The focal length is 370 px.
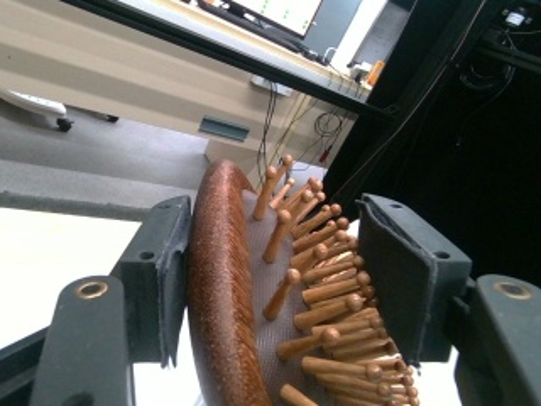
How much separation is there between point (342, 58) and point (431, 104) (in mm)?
577

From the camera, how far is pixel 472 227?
1.307m

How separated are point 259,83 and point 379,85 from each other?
0.421 meters

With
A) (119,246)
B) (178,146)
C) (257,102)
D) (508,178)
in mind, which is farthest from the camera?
(178,146)

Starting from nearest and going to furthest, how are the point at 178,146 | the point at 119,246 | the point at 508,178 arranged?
the point at 119,246 → the point at 508,178 → the point at 178,146

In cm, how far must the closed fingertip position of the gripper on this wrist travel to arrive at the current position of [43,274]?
21.7

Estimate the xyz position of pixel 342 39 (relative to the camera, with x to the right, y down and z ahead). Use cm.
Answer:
(89.2, -205.5, 470.5)

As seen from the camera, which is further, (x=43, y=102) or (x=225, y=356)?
(x=43, y=102)

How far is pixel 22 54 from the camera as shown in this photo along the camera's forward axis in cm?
100.4

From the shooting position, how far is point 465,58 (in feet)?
4.120

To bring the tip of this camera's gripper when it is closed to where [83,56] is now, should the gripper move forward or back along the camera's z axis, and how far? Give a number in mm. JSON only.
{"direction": "forward", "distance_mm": 962}

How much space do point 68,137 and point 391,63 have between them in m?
1.346

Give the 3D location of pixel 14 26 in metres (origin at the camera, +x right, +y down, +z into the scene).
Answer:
(-0.712, -0.493, 0.953)

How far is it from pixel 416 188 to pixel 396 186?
0.092 m

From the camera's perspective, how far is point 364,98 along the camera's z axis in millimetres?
1579

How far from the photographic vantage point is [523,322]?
0.062 meters

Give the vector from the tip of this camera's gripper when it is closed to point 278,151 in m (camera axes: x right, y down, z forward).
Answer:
(0.030, -0.232, 1.495)

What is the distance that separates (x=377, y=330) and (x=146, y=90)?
1293 millimetres

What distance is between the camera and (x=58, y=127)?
157.9 centimetres

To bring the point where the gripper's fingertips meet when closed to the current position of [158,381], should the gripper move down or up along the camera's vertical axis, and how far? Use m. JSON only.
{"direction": "down", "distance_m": 0.102}

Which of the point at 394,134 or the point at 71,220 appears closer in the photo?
the point at 71,220

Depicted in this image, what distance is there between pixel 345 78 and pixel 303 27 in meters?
0.317

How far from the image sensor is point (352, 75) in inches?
62.56

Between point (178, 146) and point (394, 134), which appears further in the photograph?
point (178, 146)

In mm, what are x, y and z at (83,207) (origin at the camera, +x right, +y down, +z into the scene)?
(-662, 15, 1243)

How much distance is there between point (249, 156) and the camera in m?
1.673

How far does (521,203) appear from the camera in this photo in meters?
1.205
